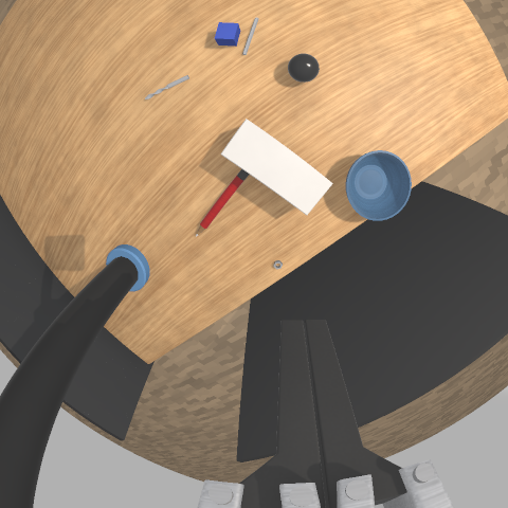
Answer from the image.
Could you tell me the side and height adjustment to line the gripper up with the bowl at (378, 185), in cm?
Roughly 14.9 cm right and 0.0 cm up.
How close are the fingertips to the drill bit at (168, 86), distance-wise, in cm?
My estimate: 38.0 cm.
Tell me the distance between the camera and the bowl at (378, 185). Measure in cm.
36.6 cm.
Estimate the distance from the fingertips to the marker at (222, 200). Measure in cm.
It measures 30.4 cm.
